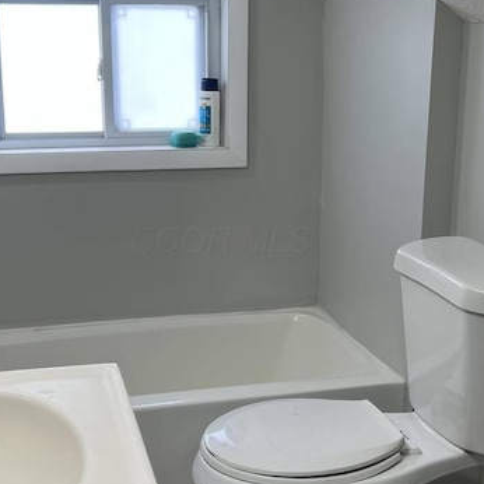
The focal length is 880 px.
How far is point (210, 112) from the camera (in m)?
3.06
